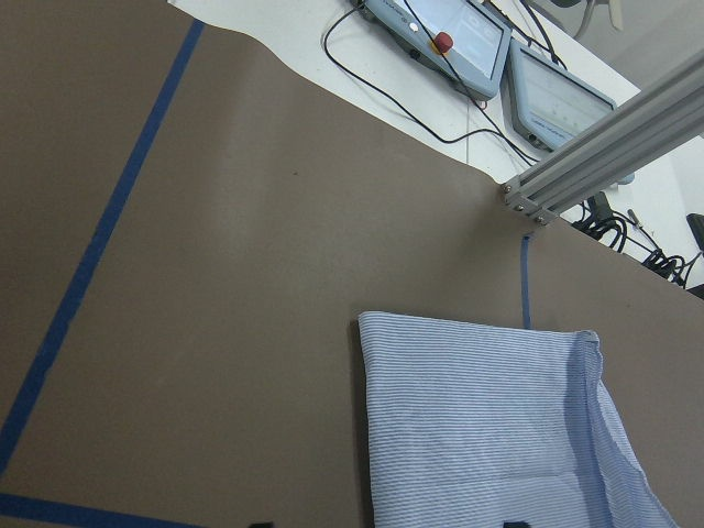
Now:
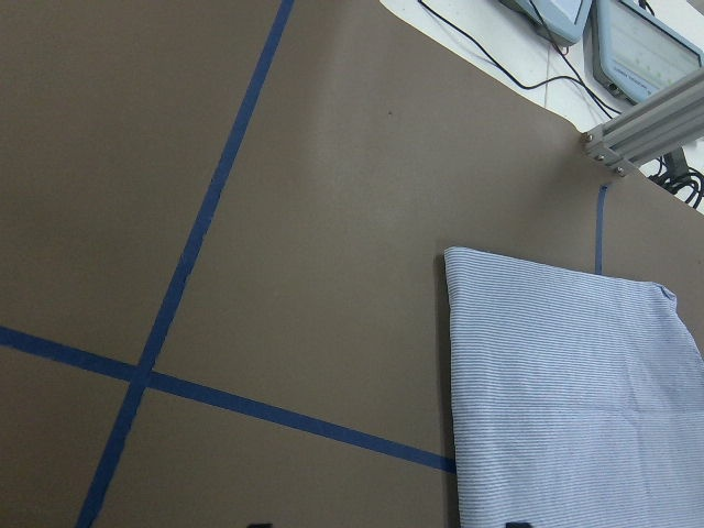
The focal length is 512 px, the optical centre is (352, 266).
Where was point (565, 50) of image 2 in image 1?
[484, 104]
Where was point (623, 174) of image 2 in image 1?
[544, 223]
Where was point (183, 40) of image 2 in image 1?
[55, 106]
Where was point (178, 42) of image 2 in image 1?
[49, 108]
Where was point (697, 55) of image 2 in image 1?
[611, 105]
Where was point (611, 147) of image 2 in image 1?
[529, 197]
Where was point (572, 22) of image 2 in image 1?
[488, 78]
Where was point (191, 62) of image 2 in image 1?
[64, 129]
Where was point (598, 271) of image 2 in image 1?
[526, 325]
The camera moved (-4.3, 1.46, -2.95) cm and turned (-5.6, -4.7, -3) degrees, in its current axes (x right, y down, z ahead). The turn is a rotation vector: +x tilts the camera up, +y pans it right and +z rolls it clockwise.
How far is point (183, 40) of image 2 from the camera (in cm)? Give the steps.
Match in image 1: (55, 106)
Lens distortion: small
Corrected for the turn = (55, 106) rotated by (5.6, 4.7, 3) degrees = (109, 43)
Shift in x = 109 - 183 = -74 px
Pixels from centre = 109 - 352 = -243 px
Depth = (focal length * move right - pixels from centre * move ahead) / shift = (512 * (-4.3) - (-243) * (-2.95)) / (-74) = (-2201.6 - 716.85) / (-74) = -2918.45 / (-74) = 39.4 cm
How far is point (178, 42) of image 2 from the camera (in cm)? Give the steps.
Match in image 1: (49, 108)
Lens distortion: small
Corrected for the turn = (49, 108) rotated by (5.6, 4.7, 3) degrees = (103, 45)
Shift in x = 103 - 178 = -75 px
Pixels from centre = 103 - 352 = -249 px
Depth = (focal length * move right - pixels from centre * move ahead) / shift = (512 * (-4.3) - (-249) * (-2.95)) / (-75) = (-2201.6 - 734.55) / (-75) = -2936.15 / (-75) = 39.1 cm
